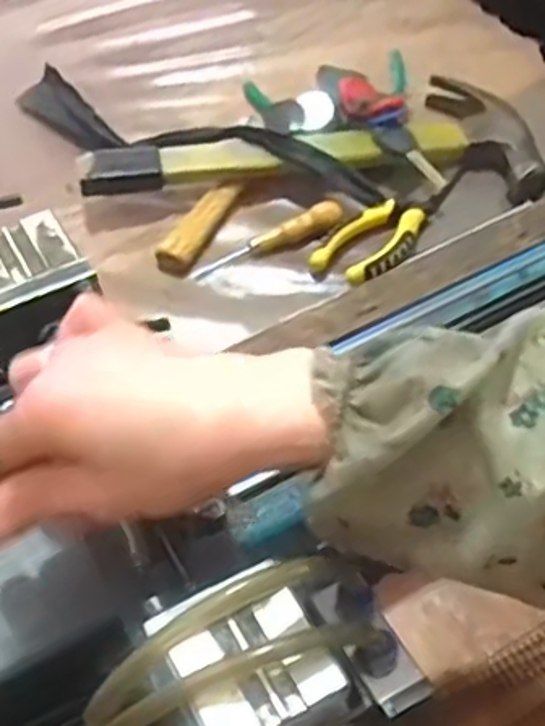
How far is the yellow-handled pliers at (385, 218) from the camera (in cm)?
65.1
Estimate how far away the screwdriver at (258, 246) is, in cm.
64.6
